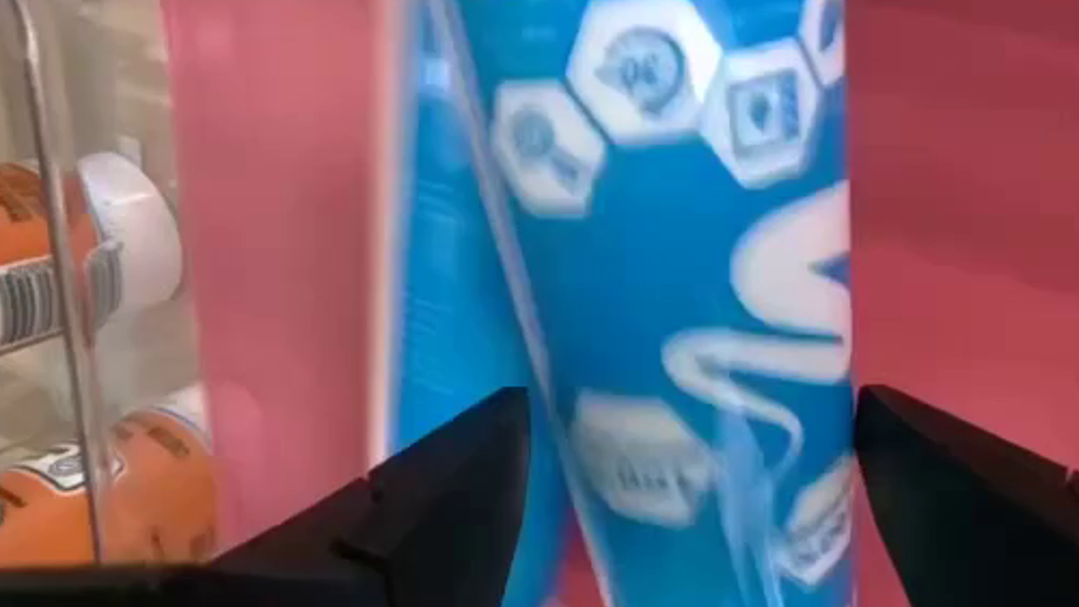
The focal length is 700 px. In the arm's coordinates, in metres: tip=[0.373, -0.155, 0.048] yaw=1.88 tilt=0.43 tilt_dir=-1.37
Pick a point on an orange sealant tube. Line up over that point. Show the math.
Orange sealant tube: pixel (14, 519)
Going straight down, the gripper lands at: (703, 408)
Offset right in the image: about -0.152 m
Offset up in the image: about -0.047 m
Image right, in the arm's axes = (cos(yaw), sin(yaw)) = (cos(1.88), sin(1.88)) = (-0.304, 0.953)
Image up, in the arm's axes = (-sin(yaw), cos(yaw)) = (-0.953, -0.304)
Move = offset right * image right + offset up * image up = -0.152 * (-0.304, 0.953) + (-0.047) * (-0.953, -0.304) = (0.091, -0.131) m
New position = tip + move = (0.373, -0.155) + (0.091, -0.131) = (0.464, -0.286) m
Distance to move = sqrt(0.091^2 + (-0.131)^2) = 0.160 m
Lined up already (within 0.02 m)? 0.160 >= 0.02, so no
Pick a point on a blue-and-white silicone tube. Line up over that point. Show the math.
Blue-and-white silicone tube: pixel (642, 20)
Going straight down, the gripper lands at: (703, 408)
Offset right in the image: about -0.001 m
Offset up in the image: about 0.056 m
Image right, in the arm's axes = (cos(yaw), sin(yaw)) = (cos(1.88), sin(1.88)) = (-0.304, 0.953)
Image up, in the arm's axes = (-sin(yaw), cos(yaw)) = (-0.953, -0.304)
Move = offset right * image right + offset up * image up = -0.001 * (-0.304, 0.953) + 0.056 * (-0.953, -0.304) = (-0.053, -0.018) m
New position = tip + move = (0.373, -0.155) + (-0.053, -0.018) = (0.320, -0.173) m
Distance to move = sqrt((-0.053)^2 + (-0.018)^2) = 0.056 m
Lined up already (within 0.02 m)? 0.056 >= 0.02, so no
